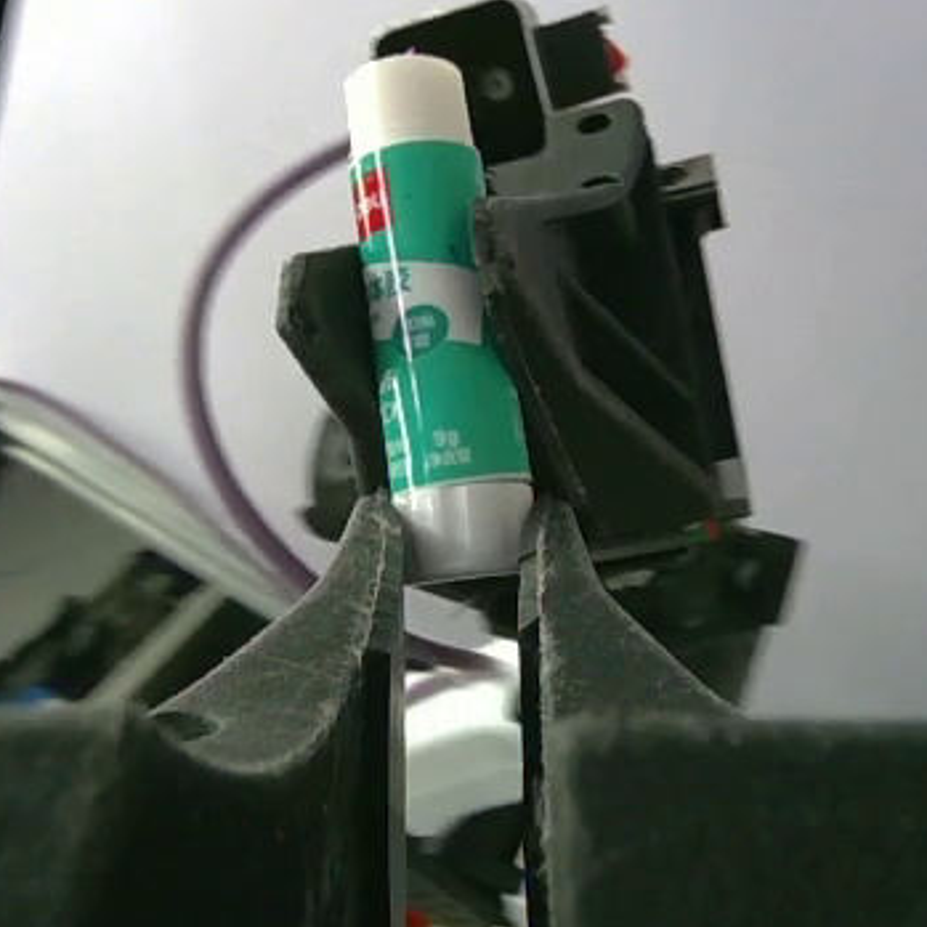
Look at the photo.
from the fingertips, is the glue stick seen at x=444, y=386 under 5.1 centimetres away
Yes.
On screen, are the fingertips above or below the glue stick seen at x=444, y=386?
Below.
